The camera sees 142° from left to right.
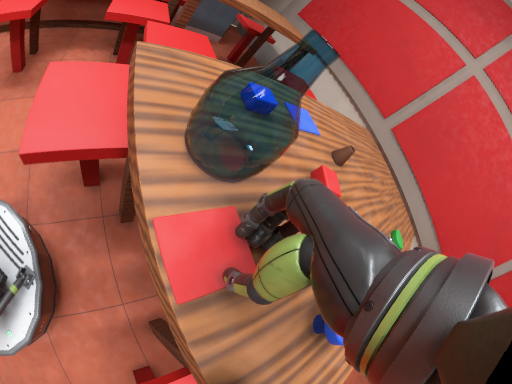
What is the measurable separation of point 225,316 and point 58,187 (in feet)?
3.190

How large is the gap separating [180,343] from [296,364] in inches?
5.24

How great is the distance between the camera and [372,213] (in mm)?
484

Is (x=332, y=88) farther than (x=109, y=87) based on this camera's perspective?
Yes

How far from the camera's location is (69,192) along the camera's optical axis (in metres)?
0.652

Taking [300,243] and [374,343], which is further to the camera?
[300,243]

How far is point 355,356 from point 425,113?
1802mm

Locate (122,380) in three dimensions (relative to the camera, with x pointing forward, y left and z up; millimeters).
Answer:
(456, 538, -760)

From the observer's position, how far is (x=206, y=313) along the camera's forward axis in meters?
0.154

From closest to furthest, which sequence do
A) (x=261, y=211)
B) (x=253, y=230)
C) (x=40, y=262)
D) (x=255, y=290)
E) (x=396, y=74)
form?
1. (x=255, y=290)
2. (x=261, y=211)
3. (x=253, y=230)
4. (x=40, y=262)
5. (x=396, y=74)

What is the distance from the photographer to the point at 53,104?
319 mm

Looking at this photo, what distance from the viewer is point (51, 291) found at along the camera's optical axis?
39.4cm

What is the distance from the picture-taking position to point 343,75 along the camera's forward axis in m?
1.618

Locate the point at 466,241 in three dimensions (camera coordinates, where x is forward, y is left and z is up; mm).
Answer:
(951, -1594, -375)

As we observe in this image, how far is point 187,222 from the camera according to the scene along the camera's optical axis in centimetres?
17.7

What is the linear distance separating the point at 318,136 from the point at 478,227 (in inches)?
63.54

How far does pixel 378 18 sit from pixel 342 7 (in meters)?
0.447

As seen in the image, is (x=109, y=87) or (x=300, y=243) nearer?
(x=300, y=243)

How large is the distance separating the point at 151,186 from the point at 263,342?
7.38 inches

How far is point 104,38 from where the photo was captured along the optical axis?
102.9 cm

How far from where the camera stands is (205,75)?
0.292m

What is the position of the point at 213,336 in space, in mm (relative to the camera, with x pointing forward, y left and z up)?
(147, 37, -126)

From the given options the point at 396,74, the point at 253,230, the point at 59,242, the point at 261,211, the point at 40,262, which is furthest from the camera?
the point at 396,74
